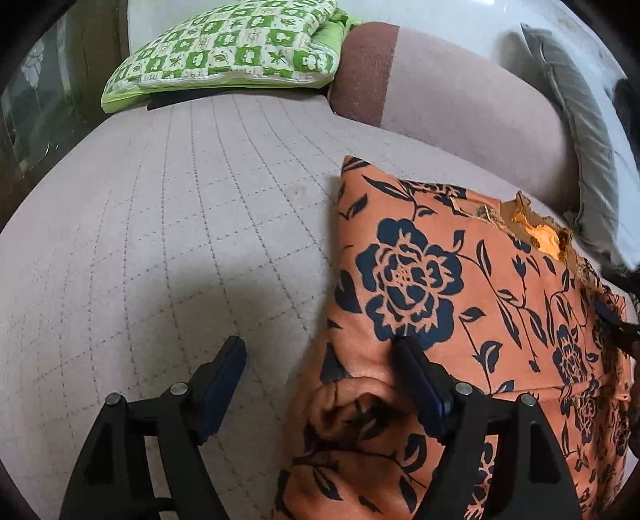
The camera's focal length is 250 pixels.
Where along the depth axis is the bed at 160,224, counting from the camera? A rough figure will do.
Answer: about 0.17 m
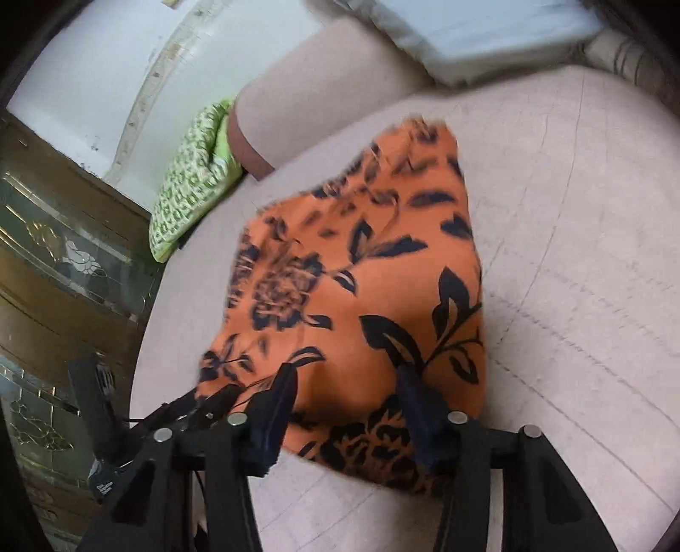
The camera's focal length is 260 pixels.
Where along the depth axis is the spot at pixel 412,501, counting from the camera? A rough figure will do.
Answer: about 0.15 m
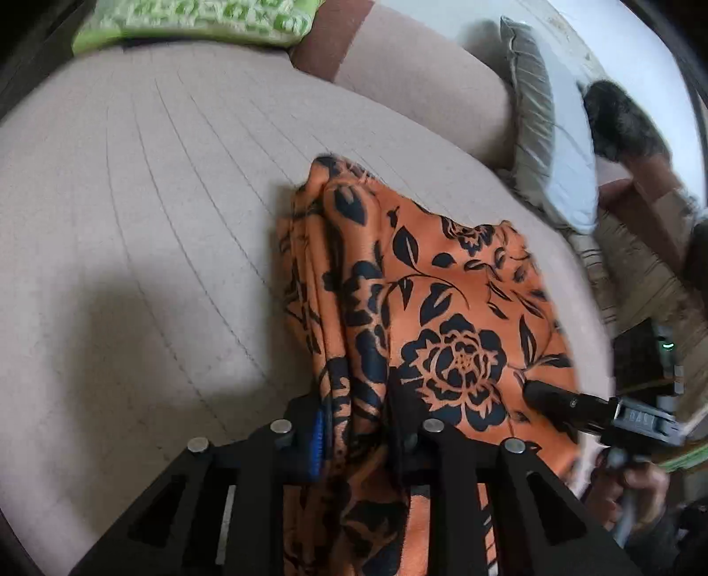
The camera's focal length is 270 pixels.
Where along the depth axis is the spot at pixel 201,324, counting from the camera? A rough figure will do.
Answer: about 0.10 m
